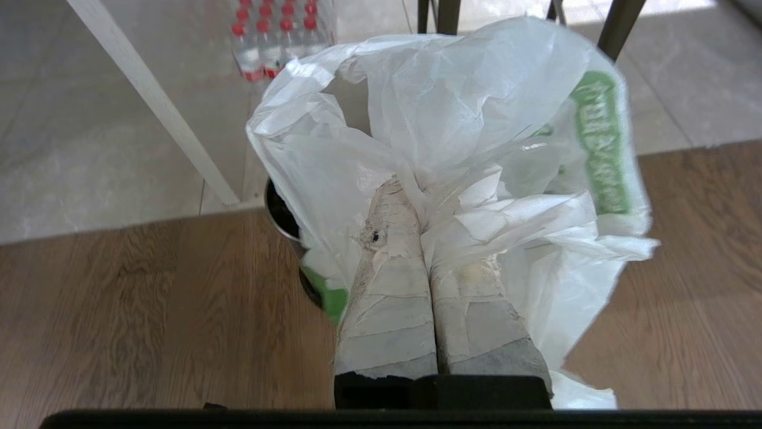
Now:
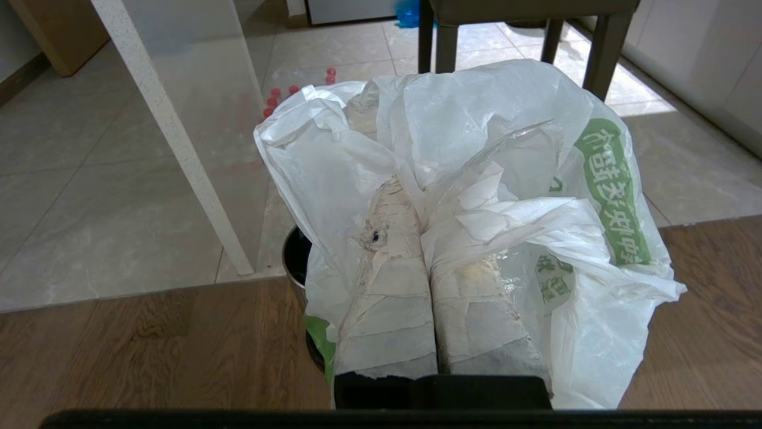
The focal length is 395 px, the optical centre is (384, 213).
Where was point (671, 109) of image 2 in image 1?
[710, 4]
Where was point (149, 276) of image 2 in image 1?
[128, 207]
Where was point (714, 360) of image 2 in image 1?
[717, 292]
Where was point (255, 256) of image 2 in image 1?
[240, 184]
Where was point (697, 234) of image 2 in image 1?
[719, 157]
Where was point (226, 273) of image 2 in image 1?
[211, 203]
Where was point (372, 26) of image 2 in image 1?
out of view
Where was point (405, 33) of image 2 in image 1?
out of view
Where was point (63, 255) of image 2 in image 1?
[32, 184]
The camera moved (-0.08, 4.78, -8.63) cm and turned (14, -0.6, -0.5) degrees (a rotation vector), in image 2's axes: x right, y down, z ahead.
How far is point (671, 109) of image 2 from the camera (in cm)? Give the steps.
In image 1: (710, 4)
Lens distortion: small
With the camera's turn undone = (710, 4) rotated by (-14, 0.6, 0.5) degrees = (689, 117)
Parallax in x = 689 − 671 = 18 px
Pixels from centre = 689 − 384 = 305 px
Depth = (focal length × move right − pixels from centre × move ahead) ÷ parallax = (395 × (-0.08) − 305 × (-8.63)) ÷ 18 = (-31.6 − (-2632.15)) ÷ 18 = 2600.55 ÷ 18 = 144.5 cm
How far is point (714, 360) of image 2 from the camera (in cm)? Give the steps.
In image 1: (717, 292)
Lens distortion: small
With the camera's turn undone = (717, 292) rotated by (-14, 0.6, 0.5) degrees = (752, 404)
Parallax in y = 404 − 360 = 44 px
Pixels from centre = 404 − 213 = 191 px
Depth = (focal length × move down − pixels from centre × move ahead) ÷ parallax = (395 × 4.78 − 191 × (-8.63)) ÷ 44 = (1888.1 − (-1648.33)) ÷ 44 = 3536.43 ÷ 44 = 80.4 cm
